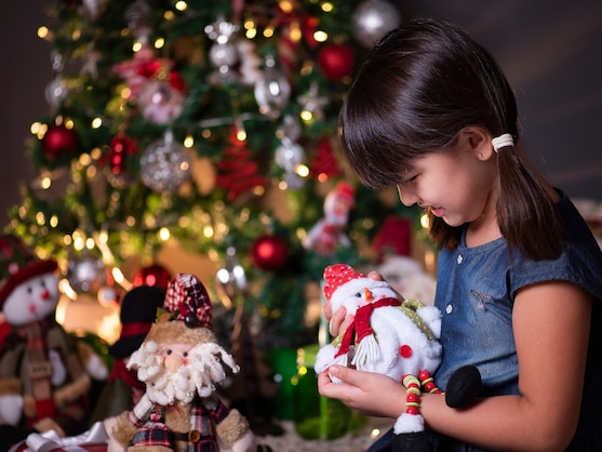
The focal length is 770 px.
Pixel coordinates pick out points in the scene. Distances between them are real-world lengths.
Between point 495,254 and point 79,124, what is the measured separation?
5.99 feet

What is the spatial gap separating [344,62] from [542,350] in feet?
5.06

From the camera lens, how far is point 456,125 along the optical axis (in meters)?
0.95

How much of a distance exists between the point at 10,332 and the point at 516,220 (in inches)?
53.2

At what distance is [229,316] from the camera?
2.18 meters

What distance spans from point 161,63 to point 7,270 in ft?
2.80

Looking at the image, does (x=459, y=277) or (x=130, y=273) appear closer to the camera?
(x=459, y=277)

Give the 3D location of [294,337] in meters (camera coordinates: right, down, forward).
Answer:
(-0.02, 0.35, 2.37)

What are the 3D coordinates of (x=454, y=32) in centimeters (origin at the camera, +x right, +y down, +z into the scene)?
(20, -25, 98)

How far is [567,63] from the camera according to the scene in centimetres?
262

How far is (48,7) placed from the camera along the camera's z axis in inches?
109

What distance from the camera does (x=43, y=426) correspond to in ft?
5.74

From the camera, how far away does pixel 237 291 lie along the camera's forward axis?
235cm

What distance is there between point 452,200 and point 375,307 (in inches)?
9.2

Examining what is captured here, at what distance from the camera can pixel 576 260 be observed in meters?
0.93

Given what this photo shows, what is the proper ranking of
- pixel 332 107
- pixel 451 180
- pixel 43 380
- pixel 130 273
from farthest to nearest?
1. pixel 130 273
2. pixel 332 107
3. pixel 43 380
4. pixel 451 180

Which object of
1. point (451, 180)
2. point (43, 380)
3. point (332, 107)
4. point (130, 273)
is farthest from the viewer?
point (130, 273)

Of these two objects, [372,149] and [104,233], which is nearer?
[372,149]

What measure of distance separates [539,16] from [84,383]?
6.26 feet

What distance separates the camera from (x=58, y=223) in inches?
98.7

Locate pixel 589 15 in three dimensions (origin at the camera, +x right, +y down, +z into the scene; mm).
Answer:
(972, -708, 2570)

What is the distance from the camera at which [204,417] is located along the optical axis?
1251 millimetres

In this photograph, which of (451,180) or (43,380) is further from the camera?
(43,380)
